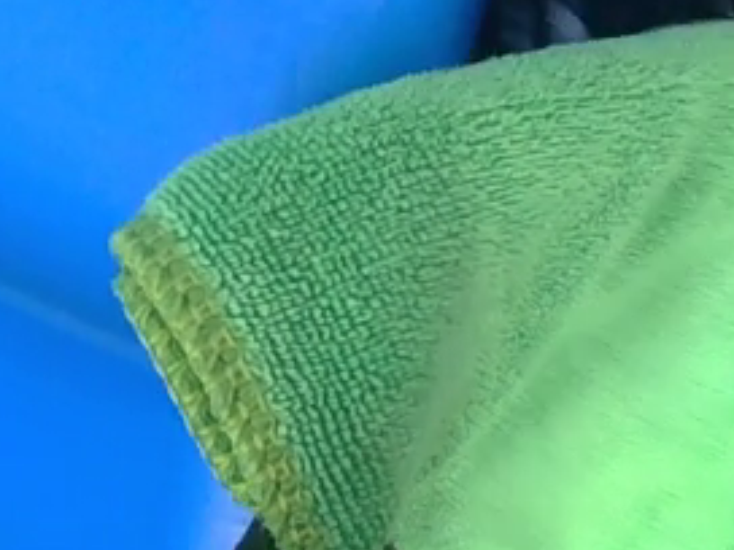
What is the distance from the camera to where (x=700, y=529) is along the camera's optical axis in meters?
0.227

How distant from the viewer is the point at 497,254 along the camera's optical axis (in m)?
0.140

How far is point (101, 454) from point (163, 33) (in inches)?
4.30

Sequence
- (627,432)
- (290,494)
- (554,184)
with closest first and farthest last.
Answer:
(290,494) < (554,184) < (627,432)

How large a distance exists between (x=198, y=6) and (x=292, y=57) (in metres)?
0.028

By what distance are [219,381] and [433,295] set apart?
0.102ft

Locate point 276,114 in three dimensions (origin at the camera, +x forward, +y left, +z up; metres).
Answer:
(0.270, 0.023, 0.040)

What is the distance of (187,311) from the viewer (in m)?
0.111

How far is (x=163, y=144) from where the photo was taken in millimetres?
284

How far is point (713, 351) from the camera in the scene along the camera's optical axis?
0.682 feet

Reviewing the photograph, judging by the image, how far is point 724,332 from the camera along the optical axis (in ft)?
0.677

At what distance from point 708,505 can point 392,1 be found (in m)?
0.133

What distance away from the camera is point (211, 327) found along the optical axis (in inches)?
4.36

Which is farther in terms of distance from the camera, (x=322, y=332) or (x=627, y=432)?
(x=627, y=432)

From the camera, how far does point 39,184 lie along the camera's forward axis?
303mm

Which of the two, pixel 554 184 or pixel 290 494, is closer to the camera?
pixel 290 494

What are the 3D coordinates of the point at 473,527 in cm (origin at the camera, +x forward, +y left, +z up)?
(18.6, -1.9, -4.5)

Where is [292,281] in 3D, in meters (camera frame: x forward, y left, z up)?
(0.115, 0.008, -0.001)

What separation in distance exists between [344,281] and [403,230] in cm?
1.2

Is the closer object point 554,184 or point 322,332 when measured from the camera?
point 322,332

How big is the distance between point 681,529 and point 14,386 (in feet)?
0.581

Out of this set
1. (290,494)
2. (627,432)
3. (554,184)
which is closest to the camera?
(290,494)

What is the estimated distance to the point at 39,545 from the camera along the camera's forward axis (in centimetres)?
23.9
